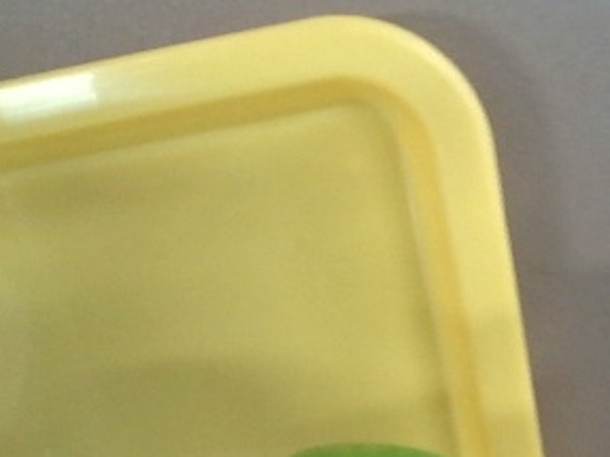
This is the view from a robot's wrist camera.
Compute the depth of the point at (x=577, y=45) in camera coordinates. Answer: About 21.3 cm
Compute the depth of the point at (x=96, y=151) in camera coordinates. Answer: About 23.3 cm
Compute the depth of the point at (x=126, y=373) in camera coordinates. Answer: About 25.3 cm
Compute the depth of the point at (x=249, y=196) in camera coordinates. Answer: About 23.1 cm
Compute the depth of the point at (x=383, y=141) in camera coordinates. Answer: About 22.0 cm
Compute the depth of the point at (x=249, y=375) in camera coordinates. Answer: About 24.7 cm
